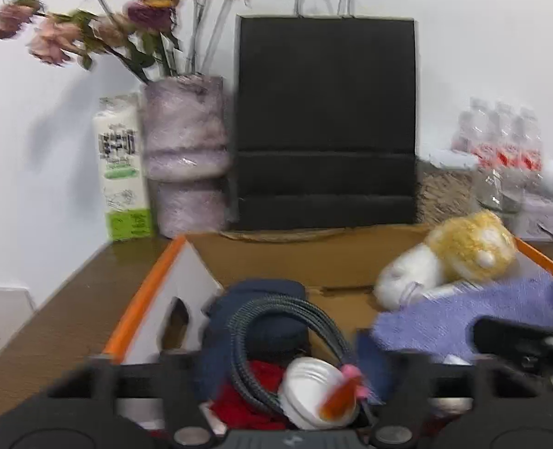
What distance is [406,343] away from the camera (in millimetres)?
220

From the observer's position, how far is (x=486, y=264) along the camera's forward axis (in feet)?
0.751

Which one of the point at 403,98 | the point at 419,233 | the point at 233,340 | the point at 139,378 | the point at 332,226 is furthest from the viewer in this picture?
the point at 332,226

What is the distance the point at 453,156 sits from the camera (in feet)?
1.555

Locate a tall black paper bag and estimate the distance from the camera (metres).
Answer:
(324,122), 0.458 metres

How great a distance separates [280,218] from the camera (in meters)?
0.495

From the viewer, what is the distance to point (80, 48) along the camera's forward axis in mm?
362

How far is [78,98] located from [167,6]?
13.25 inches

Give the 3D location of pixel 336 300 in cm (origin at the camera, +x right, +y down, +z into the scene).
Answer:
(5.9, 7.5, 33.3)

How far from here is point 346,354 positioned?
21.3cm

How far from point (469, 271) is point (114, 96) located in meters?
0.544

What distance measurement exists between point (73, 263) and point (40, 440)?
0.736 metres

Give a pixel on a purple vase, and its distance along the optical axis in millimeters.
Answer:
[185,155], 462 millimeters

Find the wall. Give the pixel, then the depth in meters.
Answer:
[504, 35], 0.489 meters

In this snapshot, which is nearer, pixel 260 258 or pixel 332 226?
pixel 260 258

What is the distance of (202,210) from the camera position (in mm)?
508

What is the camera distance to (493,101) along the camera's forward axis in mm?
535

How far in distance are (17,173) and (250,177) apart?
1.808 feet

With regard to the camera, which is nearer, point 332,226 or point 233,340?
point 233,340

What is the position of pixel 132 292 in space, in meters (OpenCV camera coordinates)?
(-0.166, 0.076, 0.366)
